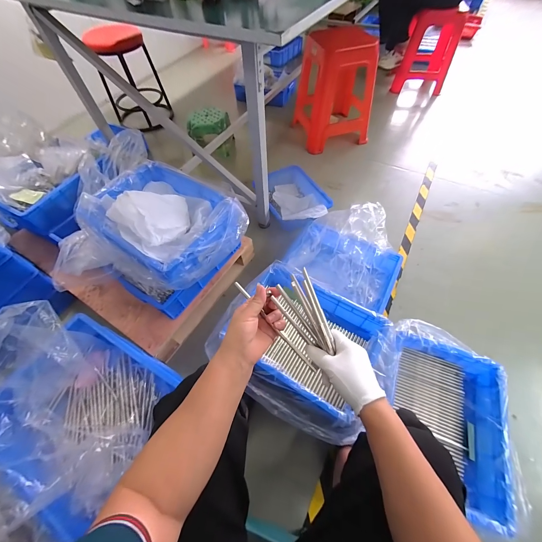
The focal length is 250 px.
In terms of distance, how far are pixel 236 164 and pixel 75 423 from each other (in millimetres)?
1635

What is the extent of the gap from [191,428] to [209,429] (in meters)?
0.024

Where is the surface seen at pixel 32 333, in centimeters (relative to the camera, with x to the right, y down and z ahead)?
(-45.1, 11.8, 47.3)

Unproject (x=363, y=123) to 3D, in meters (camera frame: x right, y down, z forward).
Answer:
(0.549, -0.872, 1.481)

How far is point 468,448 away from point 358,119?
5.156 feet

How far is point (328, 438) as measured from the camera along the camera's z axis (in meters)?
0.619

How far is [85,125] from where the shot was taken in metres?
1.710

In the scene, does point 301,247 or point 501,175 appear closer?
point 301,247

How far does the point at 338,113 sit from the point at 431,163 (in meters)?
0.689

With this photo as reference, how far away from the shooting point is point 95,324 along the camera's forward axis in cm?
68.3

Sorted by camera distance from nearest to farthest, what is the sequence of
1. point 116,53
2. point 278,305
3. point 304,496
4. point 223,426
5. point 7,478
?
point 223,426 → point 278,305 → point 7,478 → point 304,496 → point 116,53

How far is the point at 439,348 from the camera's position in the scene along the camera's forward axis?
2.517 feet

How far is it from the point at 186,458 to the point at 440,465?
1.175ft

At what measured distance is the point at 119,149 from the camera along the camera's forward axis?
1000 mm

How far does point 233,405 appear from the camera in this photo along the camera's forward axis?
360 mm

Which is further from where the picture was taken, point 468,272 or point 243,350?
point 468,272

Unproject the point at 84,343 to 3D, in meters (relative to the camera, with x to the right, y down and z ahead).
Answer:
(-0.520, 0.201, 0.698)

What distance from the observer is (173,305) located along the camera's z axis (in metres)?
0.814

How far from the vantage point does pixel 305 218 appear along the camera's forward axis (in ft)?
3.500

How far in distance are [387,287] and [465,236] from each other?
54.9 cm

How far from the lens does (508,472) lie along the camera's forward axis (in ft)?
2.003

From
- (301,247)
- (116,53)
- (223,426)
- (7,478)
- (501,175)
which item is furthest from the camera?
(501,175)

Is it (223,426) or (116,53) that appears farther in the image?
(116,53)
